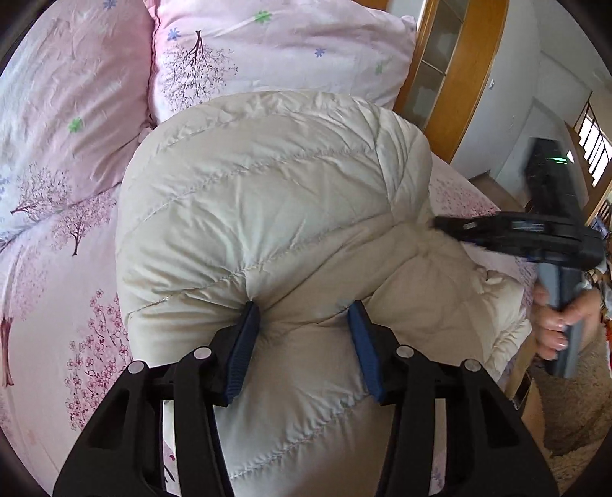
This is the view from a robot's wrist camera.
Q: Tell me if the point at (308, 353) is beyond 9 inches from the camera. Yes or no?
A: No.
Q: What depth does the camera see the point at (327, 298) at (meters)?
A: Approximately 0.11 meters.
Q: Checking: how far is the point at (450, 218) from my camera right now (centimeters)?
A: Approximately 18 centimeters.
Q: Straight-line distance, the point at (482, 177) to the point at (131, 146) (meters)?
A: Approximately 4.19 meters.
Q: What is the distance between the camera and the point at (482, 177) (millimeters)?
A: Approximately 2869 millimeters.
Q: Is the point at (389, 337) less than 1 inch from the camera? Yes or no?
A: No.
